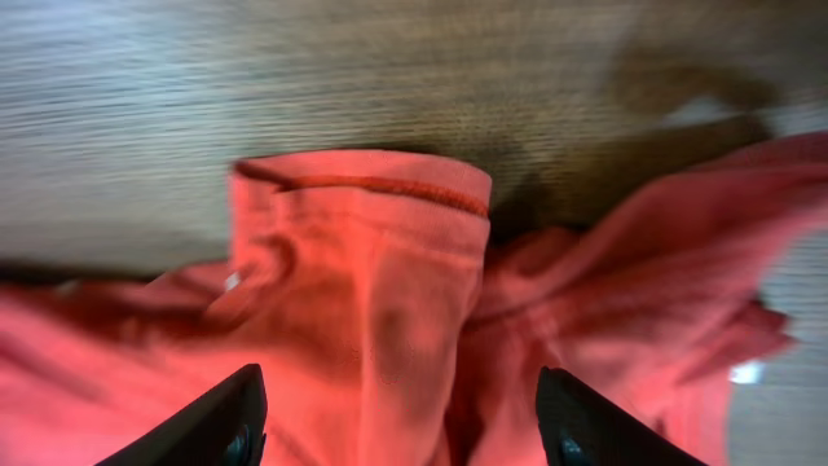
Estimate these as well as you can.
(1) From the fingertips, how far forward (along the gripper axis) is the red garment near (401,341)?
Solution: 4.1 centimetres
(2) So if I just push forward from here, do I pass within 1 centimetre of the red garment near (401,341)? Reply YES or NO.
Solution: NO
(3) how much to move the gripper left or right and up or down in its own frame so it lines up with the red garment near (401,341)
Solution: left: 0.3 centimetres, then down: 2.1 centimetres
